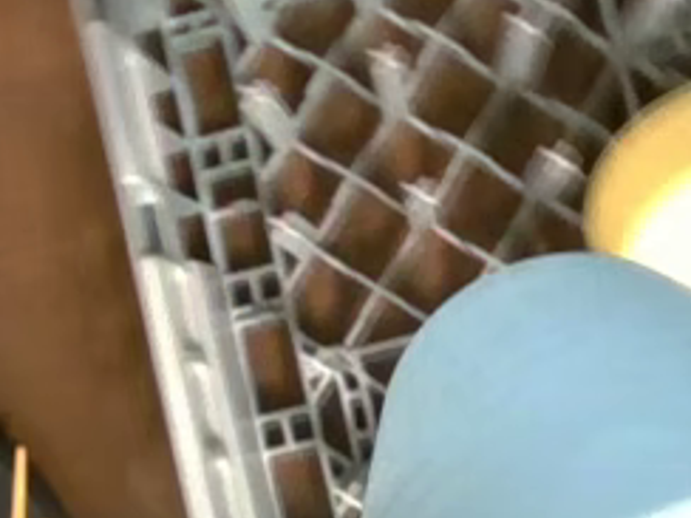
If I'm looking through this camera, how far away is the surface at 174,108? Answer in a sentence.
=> From the viewpoint of this photo, the surface at 174,108 is 443 millimeters away.
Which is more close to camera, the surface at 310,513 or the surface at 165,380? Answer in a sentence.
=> The surface at 310,513 and the surface at 165,380 differ in depth, and the closer of them is the surface at 165,380.
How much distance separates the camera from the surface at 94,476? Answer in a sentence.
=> The surface at 94,476 appears at a camera distance of 445 millimeters.
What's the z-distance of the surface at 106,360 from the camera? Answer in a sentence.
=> By my estimate, the surface at 106,360 is 451 millimeters from the camera.
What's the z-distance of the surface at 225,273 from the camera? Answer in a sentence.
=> The camera sees the surface at 225,273 at a depth of 434 millimeters.
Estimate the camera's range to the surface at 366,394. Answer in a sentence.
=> From the viewpoint of this photo, the surface at 366,394 is 423 millimeters away.
